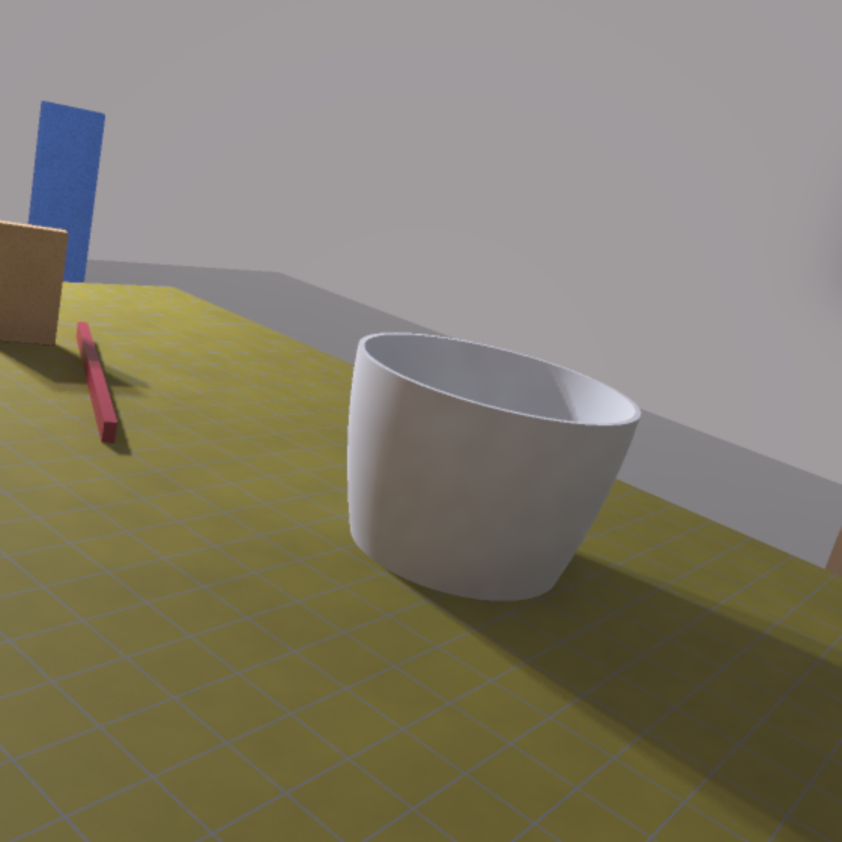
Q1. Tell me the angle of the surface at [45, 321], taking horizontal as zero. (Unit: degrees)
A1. 90

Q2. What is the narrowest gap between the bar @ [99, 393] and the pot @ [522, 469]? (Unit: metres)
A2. 0.18

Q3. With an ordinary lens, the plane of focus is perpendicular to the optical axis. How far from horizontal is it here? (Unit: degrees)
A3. 74

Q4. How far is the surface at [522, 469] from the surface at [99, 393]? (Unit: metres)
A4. 0.37

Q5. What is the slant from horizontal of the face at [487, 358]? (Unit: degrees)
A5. 88

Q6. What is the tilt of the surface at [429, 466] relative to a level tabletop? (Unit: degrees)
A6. 83

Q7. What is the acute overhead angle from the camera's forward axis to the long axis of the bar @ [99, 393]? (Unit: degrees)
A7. 27

